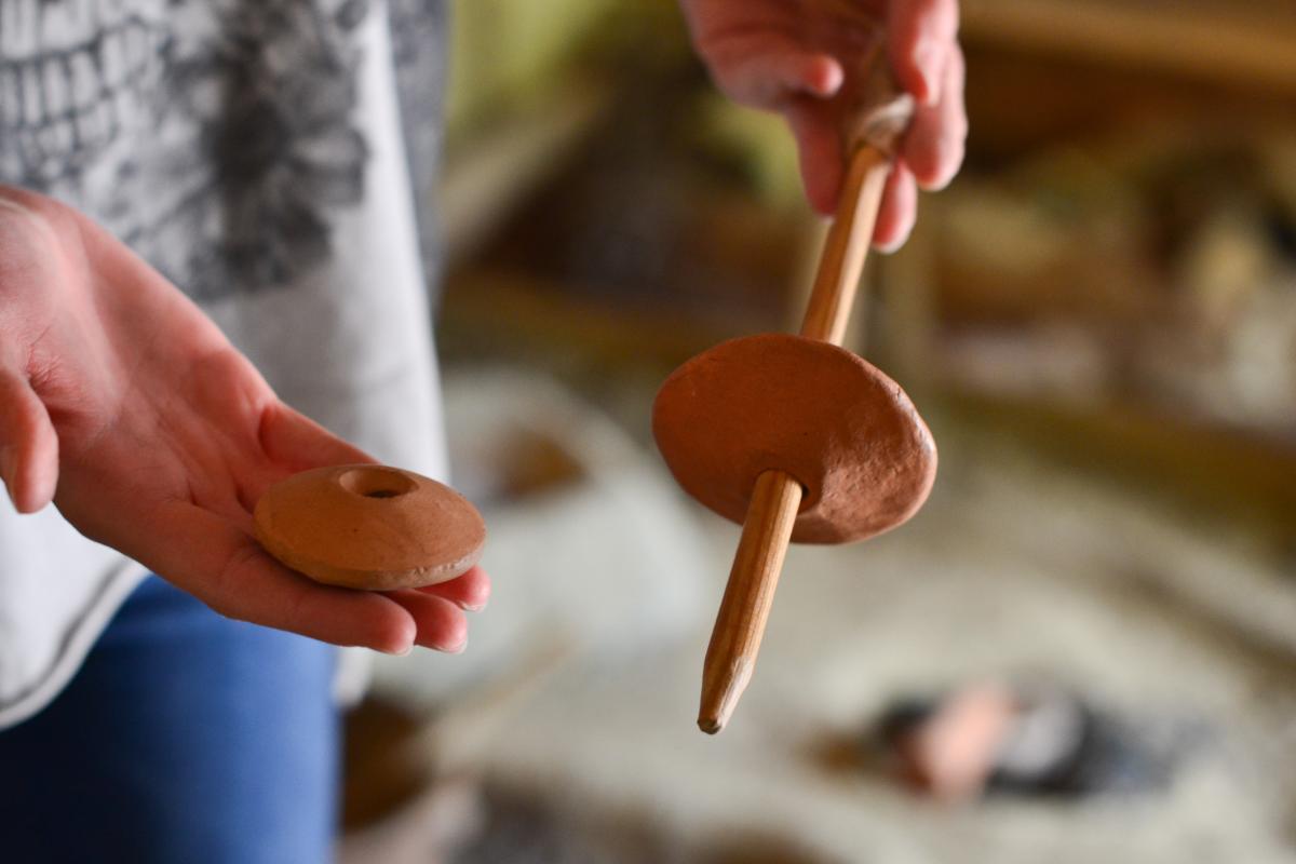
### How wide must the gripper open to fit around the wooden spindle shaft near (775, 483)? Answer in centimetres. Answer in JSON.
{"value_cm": 1.0}

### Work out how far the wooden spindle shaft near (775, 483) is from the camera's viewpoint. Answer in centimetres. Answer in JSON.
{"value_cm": 50.4}

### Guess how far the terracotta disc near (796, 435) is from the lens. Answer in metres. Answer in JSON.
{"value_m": 0.500}

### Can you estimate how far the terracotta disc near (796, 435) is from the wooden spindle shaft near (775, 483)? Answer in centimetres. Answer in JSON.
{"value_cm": 1.4}

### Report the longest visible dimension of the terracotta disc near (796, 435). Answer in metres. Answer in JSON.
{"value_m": 0.074}

